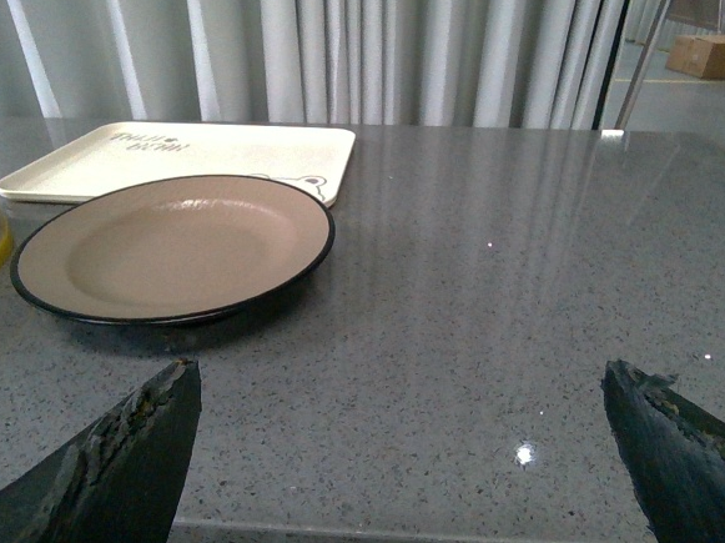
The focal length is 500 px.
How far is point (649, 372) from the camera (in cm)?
31.0
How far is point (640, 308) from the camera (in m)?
0.370
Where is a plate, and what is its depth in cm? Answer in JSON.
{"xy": [185, 249], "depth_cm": 40.8}
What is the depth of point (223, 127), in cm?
75.3
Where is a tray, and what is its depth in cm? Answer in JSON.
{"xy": [121, 155], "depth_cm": 65.9}
